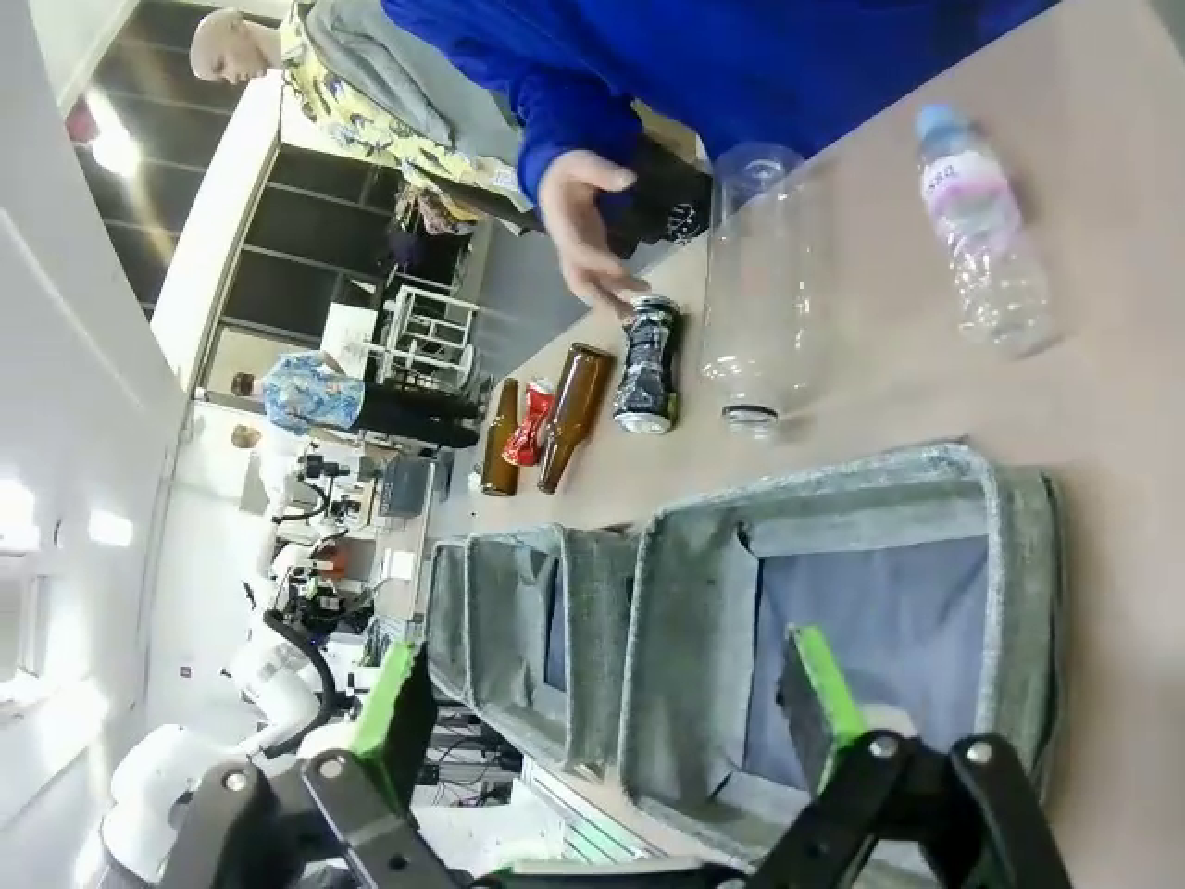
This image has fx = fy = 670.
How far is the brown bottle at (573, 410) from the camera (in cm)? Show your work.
True size ≈ 19.1 cm
Endpoints: (547, 490), (594, 348)
Size in the image = sqrt((594 - 547)^2 + (490 - 348)^2) = 150 px
Distance from the camera = focal length * true size / size in the image = 670 * 19.1 / 150 = 85.3 cm
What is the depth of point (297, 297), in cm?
506.8
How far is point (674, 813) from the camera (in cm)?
40.5
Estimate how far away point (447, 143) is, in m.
1.146
